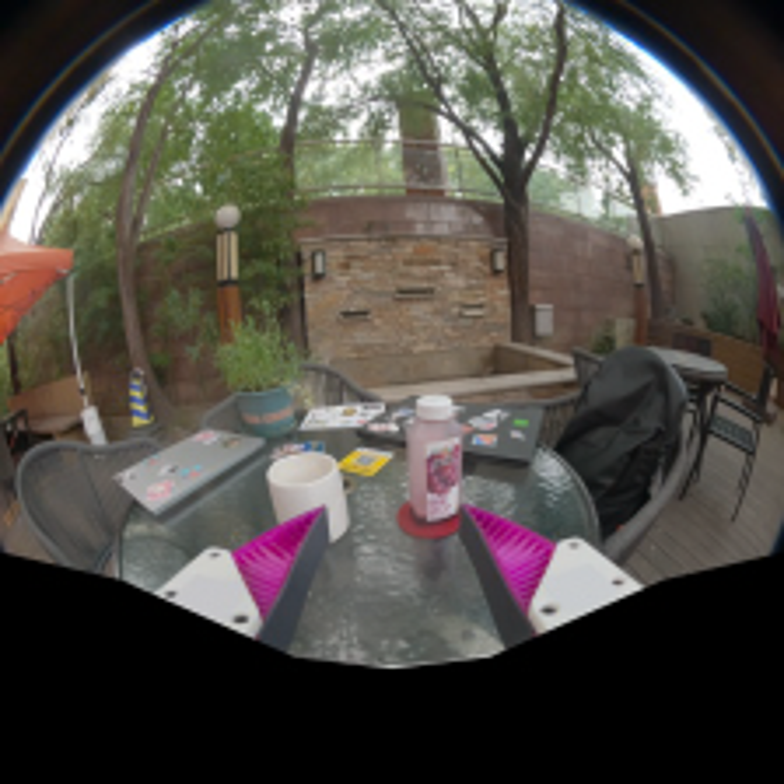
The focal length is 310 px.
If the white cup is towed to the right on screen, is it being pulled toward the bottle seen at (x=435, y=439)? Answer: yes
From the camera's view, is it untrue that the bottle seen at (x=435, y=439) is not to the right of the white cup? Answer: yes
